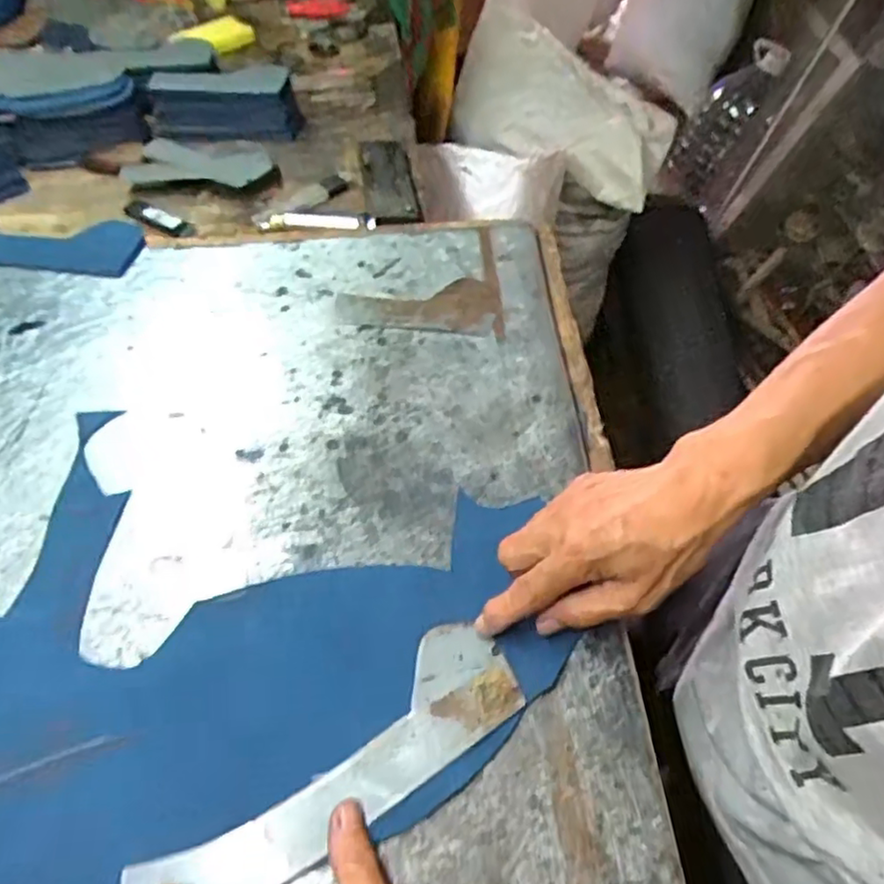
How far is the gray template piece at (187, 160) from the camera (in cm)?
67.4
